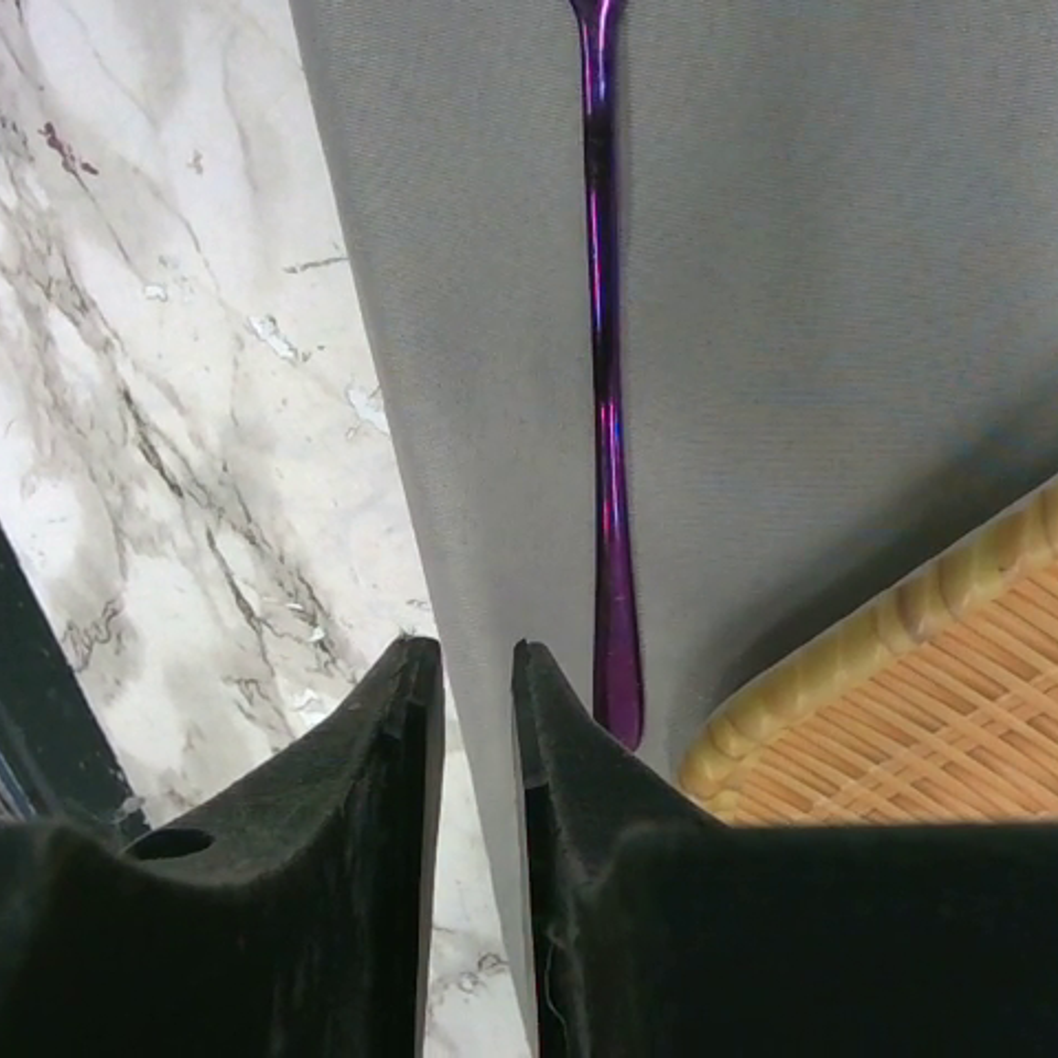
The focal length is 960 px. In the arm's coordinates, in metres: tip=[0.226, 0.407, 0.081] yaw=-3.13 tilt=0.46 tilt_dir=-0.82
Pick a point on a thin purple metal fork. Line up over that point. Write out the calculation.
Thin purple metal fork: pixel (618, 633)
Where the gripper would land: (566, 502)
Offset right in the image ~ 0.012 m
Offset up in the image ~ -0.031 m
Image right, in the arm's axes = (cos(yaw), sin(yaw)) = (cos(-3.13), sin(-3.13)) = (-1.000, -0.012)
Image up, in the arm's axes = (-sin(yaw), cos(yaw)) = (0.012, -1.000)
Move = offset right * image right + offset up * image up = 0.012 * (-1.000, -0.012) + (-0.031) * (0.012, -1.000) = (-0.012, 0.031) m
Goal = tip + move = (0.226, 0.407) + (-0.012, 0.031) = (0.214, 0.438) m
Length of the move = sqrt((-0.012)**2 + 0.031**2) = 0.033 m
Lined up already (within 0.02 m)? 0.033 >= 0.02, so no
